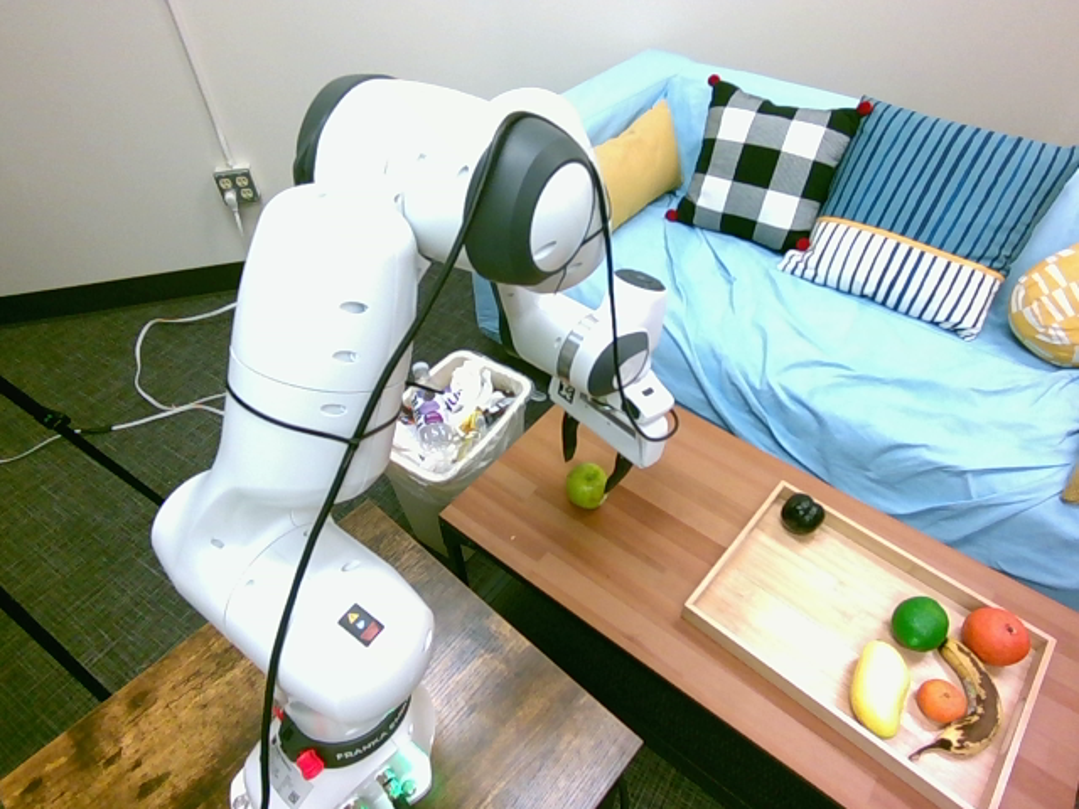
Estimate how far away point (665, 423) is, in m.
0.920
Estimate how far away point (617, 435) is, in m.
0.956
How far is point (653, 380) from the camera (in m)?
0.922
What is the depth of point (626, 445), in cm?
95.1
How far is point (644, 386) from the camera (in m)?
0.907
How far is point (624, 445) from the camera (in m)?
0.953
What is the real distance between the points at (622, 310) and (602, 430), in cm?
22.8
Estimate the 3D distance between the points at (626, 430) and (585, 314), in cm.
20.3
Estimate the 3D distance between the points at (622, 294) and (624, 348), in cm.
7.3
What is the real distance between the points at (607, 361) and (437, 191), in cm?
40.5
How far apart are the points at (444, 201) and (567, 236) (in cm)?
7.8
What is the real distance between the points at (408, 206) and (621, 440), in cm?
60.3
